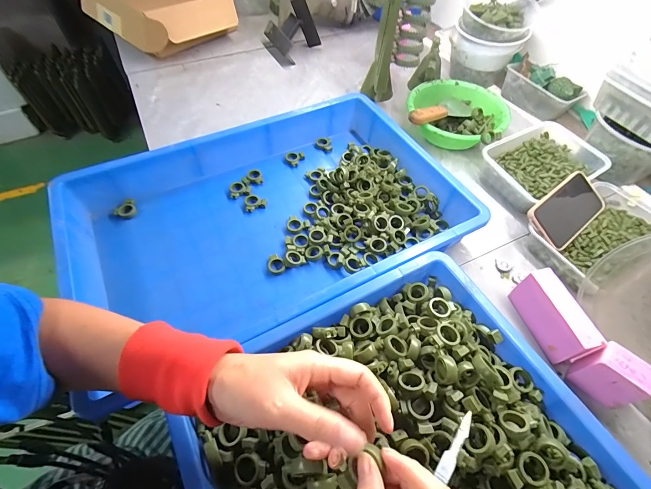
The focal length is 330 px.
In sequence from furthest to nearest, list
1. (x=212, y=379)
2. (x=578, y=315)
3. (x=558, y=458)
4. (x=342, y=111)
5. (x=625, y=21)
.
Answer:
1. (x=625, y=21)
2. (x=342, y=111)
3. (x=578, y=315)
4. (x=558, y=458)
5. (x=212, y=379)

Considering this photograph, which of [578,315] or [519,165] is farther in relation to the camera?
[519,165]

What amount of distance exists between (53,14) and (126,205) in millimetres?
1944

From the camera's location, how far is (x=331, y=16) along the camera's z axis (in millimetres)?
922

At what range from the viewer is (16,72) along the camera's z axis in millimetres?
1665

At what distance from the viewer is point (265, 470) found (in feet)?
0.99

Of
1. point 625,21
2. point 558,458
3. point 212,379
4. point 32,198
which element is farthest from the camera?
point 32,198

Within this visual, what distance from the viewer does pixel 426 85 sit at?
28.43 inches

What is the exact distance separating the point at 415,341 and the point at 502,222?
1.135 feet

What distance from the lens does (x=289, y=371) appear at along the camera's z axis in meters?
0.26

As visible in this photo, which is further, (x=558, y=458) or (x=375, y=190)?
(x=375, y=190)

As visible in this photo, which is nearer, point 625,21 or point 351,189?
point 351,189

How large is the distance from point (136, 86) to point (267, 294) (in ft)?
2.26

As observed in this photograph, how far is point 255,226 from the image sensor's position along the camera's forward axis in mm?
552

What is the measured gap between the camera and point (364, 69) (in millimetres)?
873

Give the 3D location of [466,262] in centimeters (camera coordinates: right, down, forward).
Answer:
(22.9, 2.9, 53.1)

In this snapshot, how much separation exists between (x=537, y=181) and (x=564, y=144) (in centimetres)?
15.4

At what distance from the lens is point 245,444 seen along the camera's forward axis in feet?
1.03

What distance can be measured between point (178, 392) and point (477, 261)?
0.46 meters

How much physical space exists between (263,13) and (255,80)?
38.2 centimetres

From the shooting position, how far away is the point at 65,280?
438 mm

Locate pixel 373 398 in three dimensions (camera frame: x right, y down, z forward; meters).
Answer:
(0.038, 0.123, 0.261)

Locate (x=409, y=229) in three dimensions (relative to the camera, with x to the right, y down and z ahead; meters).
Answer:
(0.136, -0.025, 0.534)
